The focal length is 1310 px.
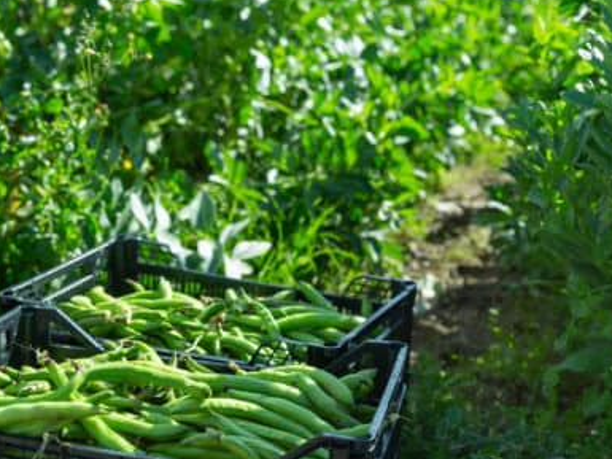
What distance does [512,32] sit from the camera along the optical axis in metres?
7.85

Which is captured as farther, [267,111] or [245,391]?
[267,111]

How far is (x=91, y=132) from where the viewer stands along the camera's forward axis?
5224 millimetres

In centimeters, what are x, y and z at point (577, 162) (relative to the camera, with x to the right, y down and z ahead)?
(86, -21, 413)

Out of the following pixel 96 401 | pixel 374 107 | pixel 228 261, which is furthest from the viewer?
pixel 374 107

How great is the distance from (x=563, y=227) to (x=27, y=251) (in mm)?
2061

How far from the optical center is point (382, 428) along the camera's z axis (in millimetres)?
2876

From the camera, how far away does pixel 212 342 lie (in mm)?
3563

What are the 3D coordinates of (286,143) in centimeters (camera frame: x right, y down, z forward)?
(-8, -37, 572)

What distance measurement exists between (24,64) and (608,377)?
266 centimetres

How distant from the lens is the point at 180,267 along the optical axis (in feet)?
14.0

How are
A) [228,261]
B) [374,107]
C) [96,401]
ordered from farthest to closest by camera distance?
[374,107], [228,261], [96,401]

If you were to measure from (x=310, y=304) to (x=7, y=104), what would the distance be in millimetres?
1662

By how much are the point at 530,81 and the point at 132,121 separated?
2.23 meters

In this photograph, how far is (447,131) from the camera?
19.9 feet

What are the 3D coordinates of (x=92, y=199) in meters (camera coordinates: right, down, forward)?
(-0.79, -0.11, 4.90)

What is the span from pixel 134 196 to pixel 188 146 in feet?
3.59

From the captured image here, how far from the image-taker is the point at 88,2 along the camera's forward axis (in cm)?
520

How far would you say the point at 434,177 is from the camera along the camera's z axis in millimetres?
7236

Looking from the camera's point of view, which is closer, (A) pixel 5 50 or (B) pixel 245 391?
(B) pixel 245 391

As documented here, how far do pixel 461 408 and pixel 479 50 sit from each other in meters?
3.46

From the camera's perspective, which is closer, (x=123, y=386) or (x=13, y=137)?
(x=123, y=386)

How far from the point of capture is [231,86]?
5644 mm
